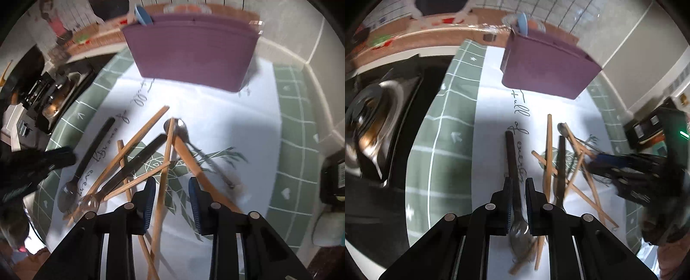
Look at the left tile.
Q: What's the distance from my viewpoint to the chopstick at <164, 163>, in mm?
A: 152mm.
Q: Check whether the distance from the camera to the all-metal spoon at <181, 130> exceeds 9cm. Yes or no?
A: Yes.
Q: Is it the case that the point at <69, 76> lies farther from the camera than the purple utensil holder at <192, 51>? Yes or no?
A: Yes.
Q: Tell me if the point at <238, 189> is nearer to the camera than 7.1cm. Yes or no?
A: No.
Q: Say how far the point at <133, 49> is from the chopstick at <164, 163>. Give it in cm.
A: 17.7cm.
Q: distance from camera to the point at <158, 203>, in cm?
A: 13.6cm.
